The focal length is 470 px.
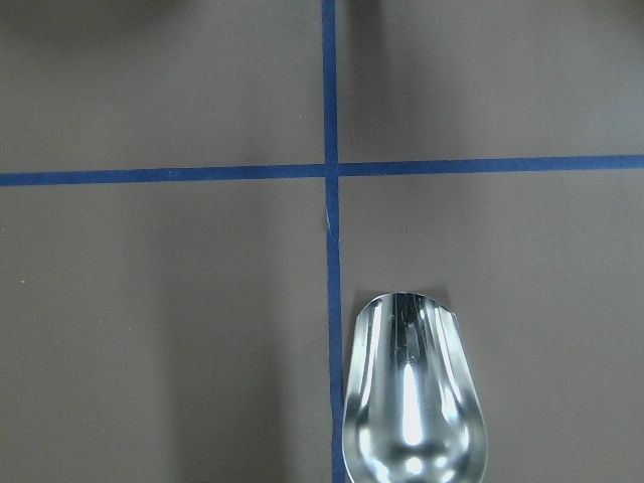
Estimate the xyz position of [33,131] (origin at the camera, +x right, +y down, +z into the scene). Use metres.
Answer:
(-0.223, -0.084, 0.358)

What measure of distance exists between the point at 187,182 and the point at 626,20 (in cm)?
35.0

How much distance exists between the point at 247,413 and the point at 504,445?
19.7cm

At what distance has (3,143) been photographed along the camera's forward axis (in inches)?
14.11

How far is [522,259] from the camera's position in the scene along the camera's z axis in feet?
1.14

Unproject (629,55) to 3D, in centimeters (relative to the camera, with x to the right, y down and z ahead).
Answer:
(22.7, -13.7, 34.3)

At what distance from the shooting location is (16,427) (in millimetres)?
362

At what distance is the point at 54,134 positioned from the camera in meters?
0.36

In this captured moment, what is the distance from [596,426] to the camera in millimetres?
349

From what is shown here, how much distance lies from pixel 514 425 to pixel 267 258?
0.23 m

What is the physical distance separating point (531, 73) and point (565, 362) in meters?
0.22

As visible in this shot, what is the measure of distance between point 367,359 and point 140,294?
18.0 cm

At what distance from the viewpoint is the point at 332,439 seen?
1.167 ft

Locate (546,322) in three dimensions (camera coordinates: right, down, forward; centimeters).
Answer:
(16.8, 6.2, 34.9)

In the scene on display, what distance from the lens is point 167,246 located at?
356 mm

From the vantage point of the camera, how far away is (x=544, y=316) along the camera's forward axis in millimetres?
349

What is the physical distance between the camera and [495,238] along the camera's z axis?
34.9 centimetres

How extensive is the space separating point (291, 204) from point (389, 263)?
0.285 feet
